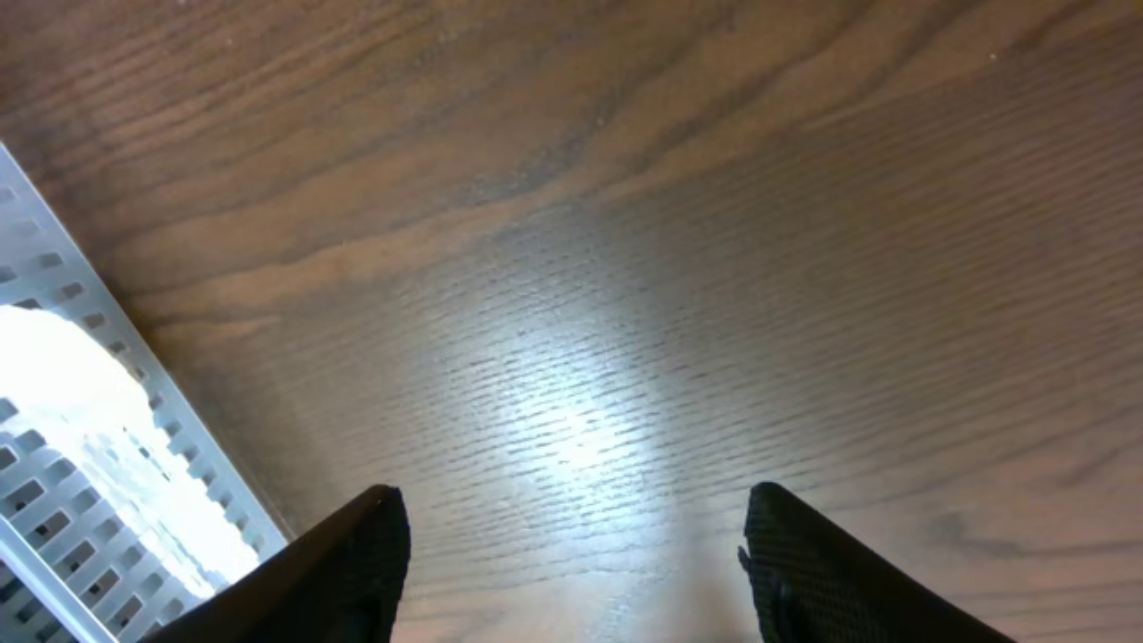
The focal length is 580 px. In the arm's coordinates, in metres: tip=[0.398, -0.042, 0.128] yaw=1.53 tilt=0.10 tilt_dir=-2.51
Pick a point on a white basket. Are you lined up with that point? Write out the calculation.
White basket: pixel (90, 590)
Spot straight below the gripper: (591, 286)
Offset right in the image ~ -0.168 m
Offset up in the image ~ -0.090 m
Image right, in the arm's axes = (cos(yaw), sin(yaw)) = (cos(1.53), sin(1.53)) = (0.041, 0.999)
Image up, in the arm's axes = (-sin(yaw), cos(yaw)) = (-0.999, 0.041)
Move = offset right * image right + offset up * image up = -0.168 * (0.041, 0.999) + (-0.090) * (-0.999, 0.041) = (0.083, -0.172) m
Goal = tip + move = (0.398, -0.042) + (0.083, -0.172) = (0.481, -0.214) m
Distance to move = sqrt(0.083**2 + (-0.172)**2) = 0.191 m
Lined up (within 0.02 m)? 0.191 >= 0.02, so no
